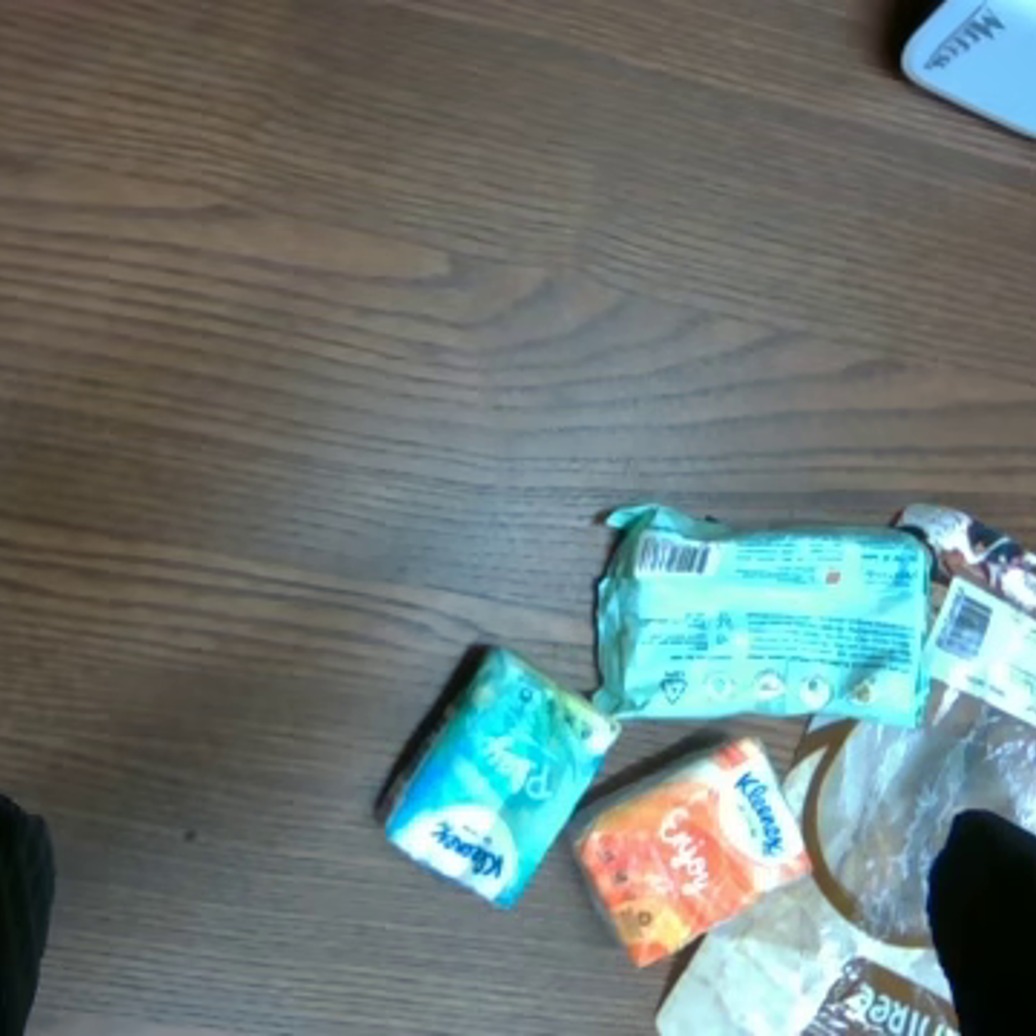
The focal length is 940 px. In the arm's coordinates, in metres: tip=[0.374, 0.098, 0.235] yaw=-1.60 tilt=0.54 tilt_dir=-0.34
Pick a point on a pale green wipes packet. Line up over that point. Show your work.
Pale green wipes packet: pixel (761, 623)
Spot straight below the gripper: (354, 650)
Gap right in the picture ≈ 0.141 m
Gap up in the picture ≈ 0.011 m
Picture right, in the arm's axes = (cos(yaw), sin(yaw)) = (cos(-1.60), sin(-1.60)) = (-0.029, -1.000)
Picture up, in the arm's axes = (-sin(yaw), cos(yaw)) = (1.000, -0.029)
Move = gap right × picture right + gap up × picture up = 0.141 × (-0.029, -1.000) + 0.011 × (1.000, -0.029) = (0.007, -0.141) m
Goal = tip + move = (0.374, 0.098) + (0.007, -0.141) = (0.381, -0.043) m
Length of the move = √(0.007² + (-0.141)²) = 0.141 m
Lined up before moving (within 0.02 m)? 0.141 ≥ 0.02, so no
